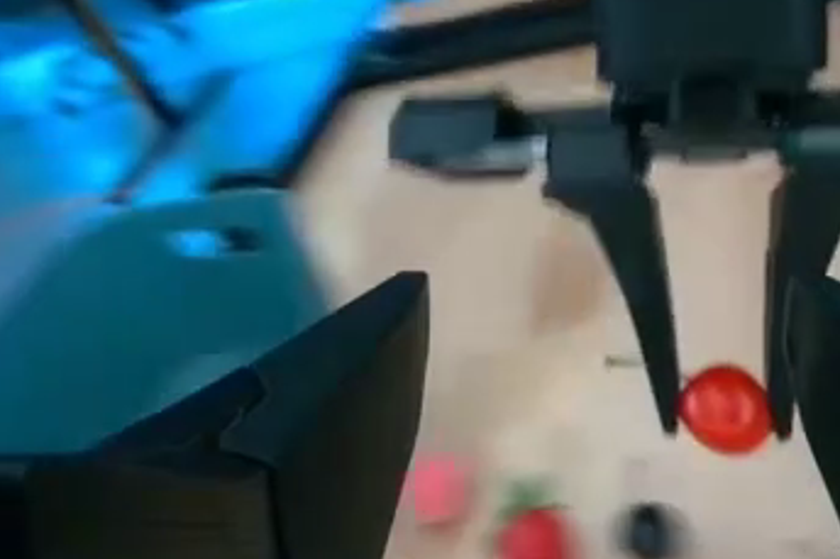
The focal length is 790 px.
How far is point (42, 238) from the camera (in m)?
2.899
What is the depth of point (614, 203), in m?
0.219
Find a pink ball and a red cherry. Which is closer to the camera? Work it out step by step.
Pink ball: pixel (438, 477), depth ~ 37.0 cm
Red cherry: pixel (724, 411), depth ~ 21.9 cm
Compare the depths: 21.9 < 37.0
Answer: red cherry
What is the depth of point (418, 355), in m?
0.099
